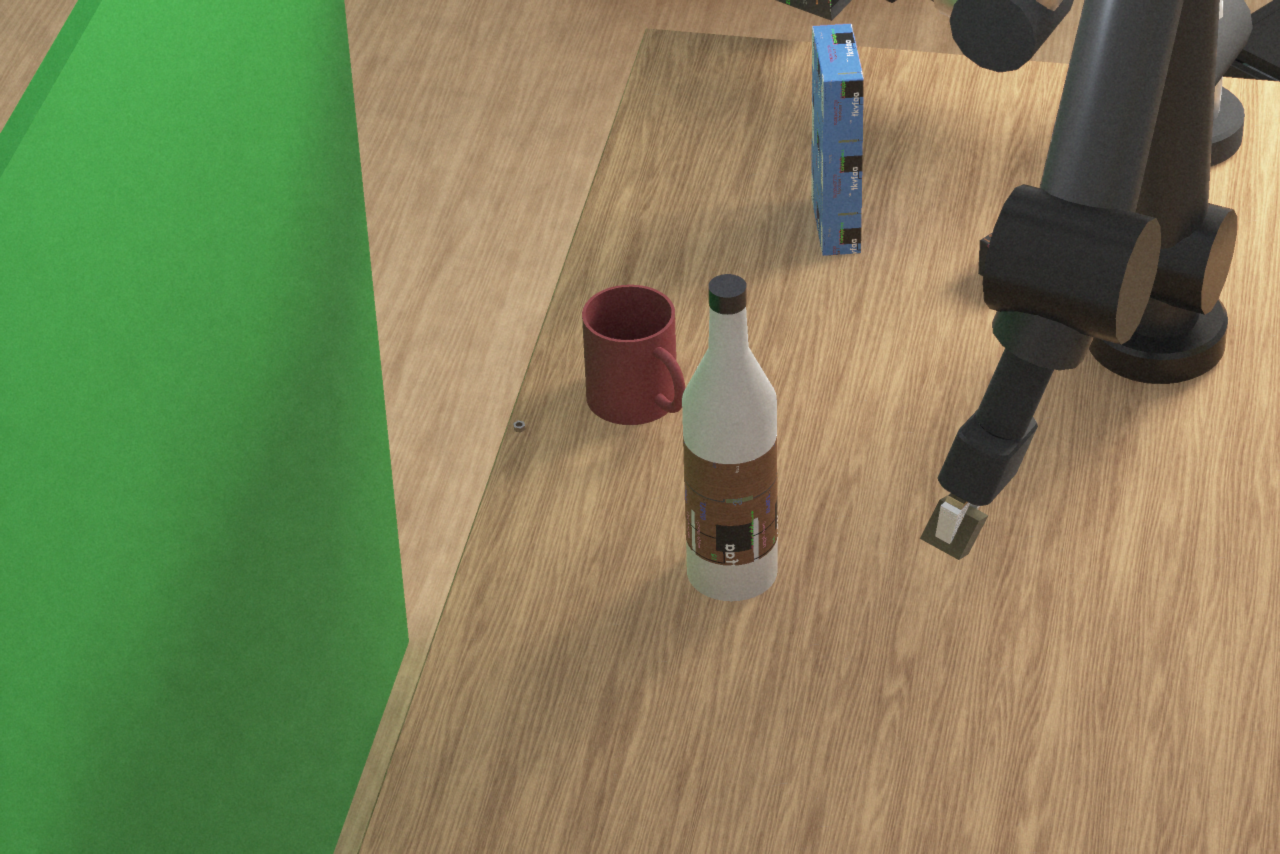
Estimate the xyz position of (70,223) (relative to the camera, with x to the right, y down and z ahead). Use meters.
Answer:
(-0.466, -0.167, 2.790)

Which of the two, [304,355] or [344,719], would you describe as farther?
[344,719]

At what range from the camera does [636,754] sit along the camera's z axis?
2.693 meters

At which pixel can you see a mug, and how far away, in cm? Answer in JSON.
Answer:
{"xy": [631, 355], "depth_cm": 295.2}

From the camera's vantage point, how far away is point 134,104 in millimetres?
2919

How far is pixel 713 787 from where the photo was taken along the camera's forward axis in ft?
8.737

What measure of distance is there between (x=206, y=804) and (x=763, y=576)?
0.790 metres

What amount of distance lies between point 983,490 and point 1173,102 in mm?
462

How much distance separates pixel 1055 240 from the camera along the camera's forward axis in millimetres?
2457

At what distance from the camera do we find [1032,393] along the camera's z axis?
253.7 cm

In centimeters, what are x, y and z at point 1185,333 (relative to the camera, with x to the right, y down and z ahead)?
(48.4, -8.3, 302.3)

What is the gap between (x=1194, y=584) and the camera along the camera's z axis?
111.19 inches

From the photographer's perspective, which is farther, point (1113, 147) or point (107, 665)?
point (107, 665)

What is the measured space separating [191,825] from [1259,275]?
45.21 inches

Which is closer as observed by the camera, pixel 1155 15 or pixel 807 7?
pixel 1155 15

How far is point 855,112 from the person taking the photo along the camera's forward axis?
10.105 feet

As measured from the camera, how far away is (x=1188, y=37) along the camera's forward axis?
2.786 meters

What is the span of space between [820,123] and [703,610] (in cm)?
53.1
